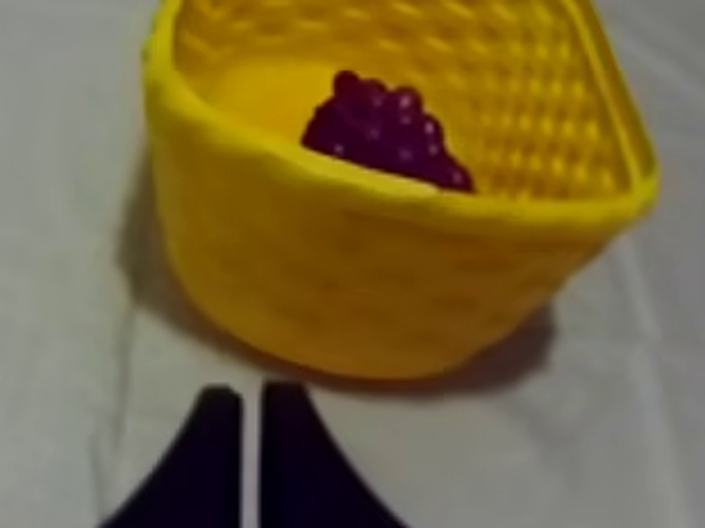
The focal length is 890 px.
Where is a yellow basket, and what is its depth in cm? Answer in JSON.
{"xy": [369, 274], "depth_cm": 27.6}
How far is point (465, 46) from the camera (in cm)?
43.0
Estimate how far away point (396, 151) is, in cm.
35.5
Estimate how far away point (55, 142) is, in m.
0.394
